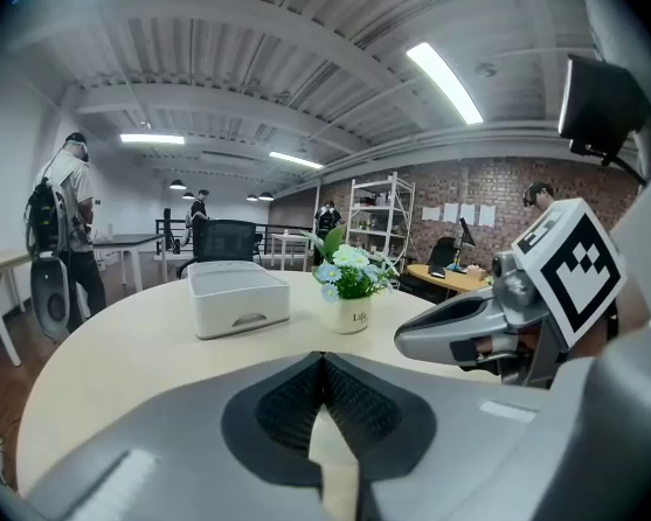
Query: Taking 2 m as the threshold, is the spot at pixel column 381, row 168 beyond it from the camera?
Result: Yes
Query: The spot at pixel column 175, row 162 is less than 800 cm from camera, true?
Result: Yes
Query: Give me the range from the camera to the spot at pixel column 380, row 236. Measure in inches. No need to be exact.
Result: Roughly 133 in.
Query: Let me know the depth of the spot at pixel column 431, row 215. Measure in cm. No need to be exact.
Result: Approximately 263 cm.
